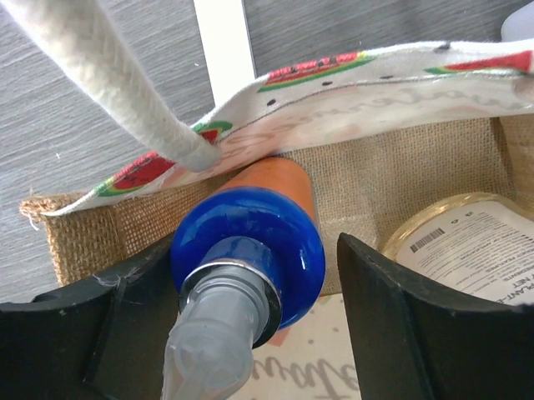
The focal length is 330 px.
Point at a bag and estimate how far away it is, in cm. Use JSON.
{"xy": [432, 97], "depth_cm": 14.5}
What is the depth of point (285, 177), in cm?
16.7
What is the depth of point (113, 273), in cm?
9.3
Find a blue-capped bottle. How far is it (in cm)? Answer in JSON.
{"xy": [247, 253], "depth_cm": 10.3}
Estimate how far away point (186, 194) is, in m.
0.18
